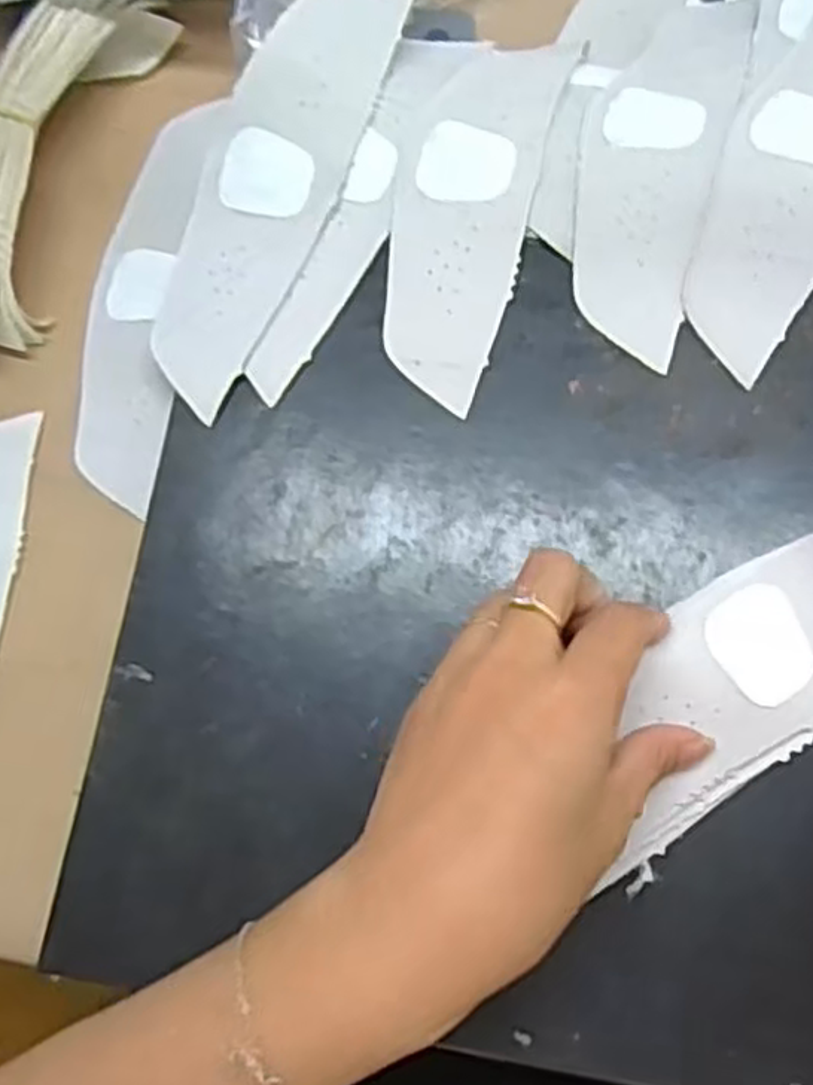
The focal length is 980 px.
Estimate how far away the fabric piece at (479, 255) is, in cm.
40.3
